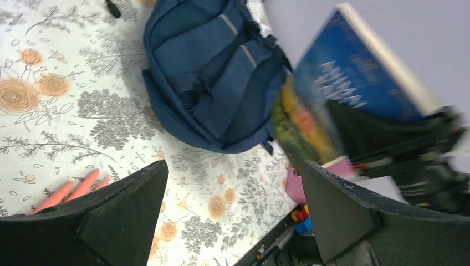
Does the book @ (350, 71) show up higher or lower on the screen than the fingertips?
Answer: Higher.
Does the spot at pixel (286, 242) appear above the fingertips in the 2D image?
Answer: No.
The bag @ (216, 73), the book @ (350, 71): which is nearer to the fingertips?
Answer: The book.
